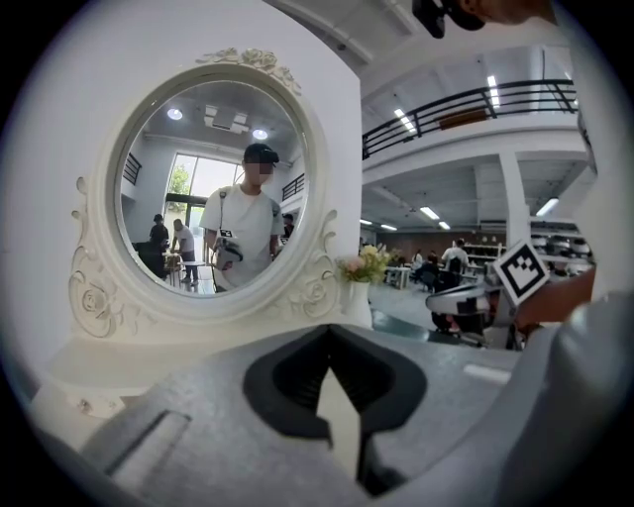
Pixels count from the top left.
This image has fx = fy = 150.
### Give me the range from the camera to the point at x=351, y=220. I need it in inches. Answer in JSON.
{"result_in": 21.2}

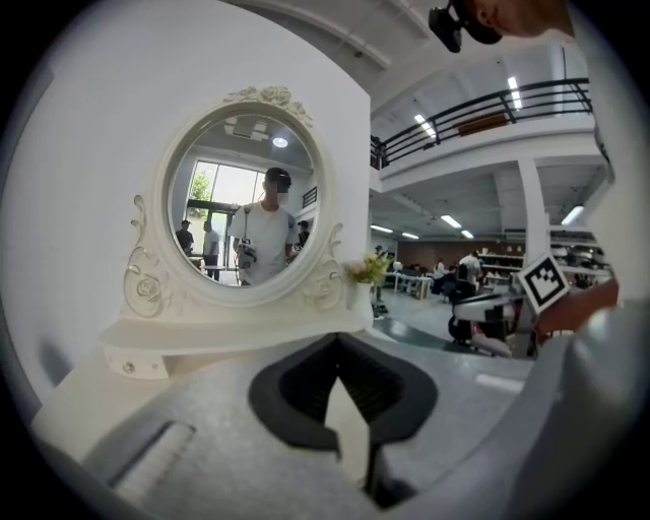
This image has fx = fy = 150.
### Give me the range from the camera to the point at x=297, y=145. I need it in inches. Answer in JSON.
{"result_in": 18.9}

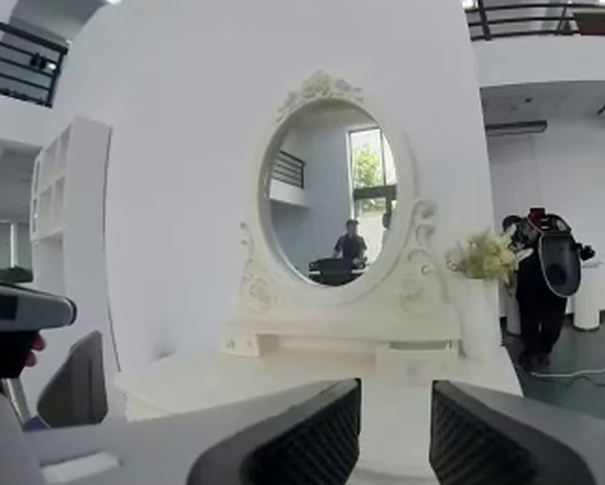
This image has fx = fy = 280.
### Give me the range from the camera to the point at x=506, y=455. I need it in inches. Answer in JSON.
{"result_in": 1.9}

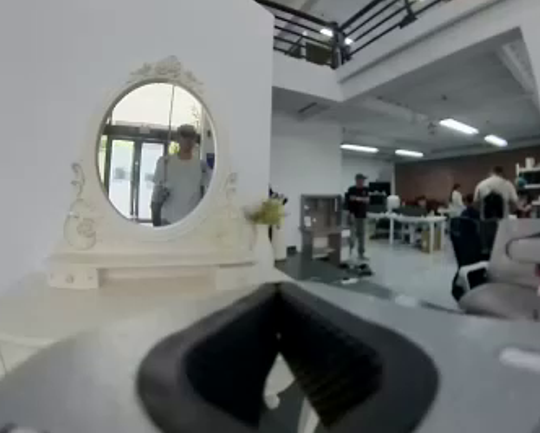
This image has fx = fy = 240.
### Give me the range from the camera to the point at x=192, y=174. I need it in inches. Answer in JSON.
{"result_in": 40.7}

